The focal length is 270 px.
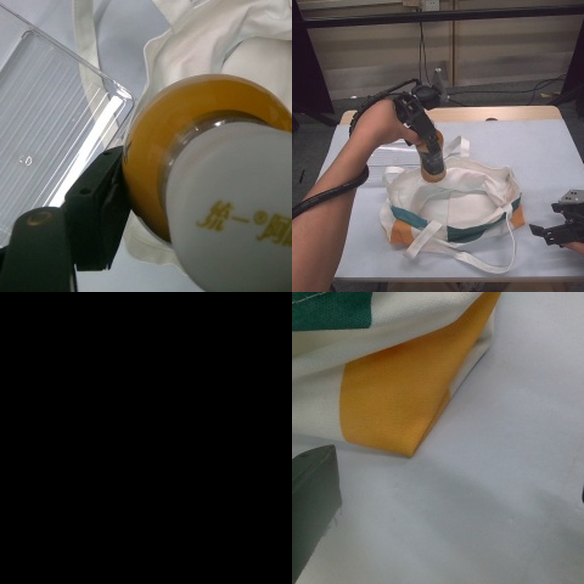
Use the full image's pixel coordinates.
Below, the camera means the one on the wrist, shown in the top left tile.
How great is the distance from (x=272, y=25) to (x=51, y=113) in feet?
0.840

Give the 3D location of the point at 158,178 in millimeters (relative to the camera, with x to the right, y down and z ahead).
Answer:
(4, 9, 77)

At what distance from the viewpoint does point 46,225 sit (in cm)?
6.8

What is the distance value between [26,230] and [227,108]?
61 millimetres

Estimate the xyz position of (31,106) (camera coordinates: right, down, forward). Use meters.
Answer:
(-0.128, -0.045, 0.318)

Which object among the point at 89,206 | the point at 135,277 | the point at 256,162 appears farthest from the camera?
the point at 135,277

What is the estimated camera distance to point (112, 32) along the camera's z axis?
1.008ft

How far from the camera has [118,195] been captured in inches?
3.36

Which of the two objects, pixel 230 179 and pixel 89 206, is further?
pixel 89 206

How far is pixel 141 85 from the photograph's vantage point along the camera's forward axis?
1.019ft

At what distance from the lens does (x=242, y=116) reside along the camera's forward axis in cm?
7.5

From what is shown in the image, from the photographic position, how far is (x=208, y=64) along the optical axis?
237 mm

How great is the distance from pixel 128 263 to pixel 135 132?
29.0cm

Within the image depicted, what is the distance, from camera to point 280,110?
82 mm

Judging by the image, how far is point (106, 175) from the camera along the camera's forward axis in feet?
0.273

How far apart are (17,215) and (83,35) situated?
22.0 centimetres

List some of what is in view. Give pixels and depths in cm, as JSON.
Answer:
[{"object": "white cap", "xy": [257, 206], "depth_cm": 4.9}]

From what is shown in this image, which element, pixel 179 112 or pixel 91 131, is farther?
pixel 91 131
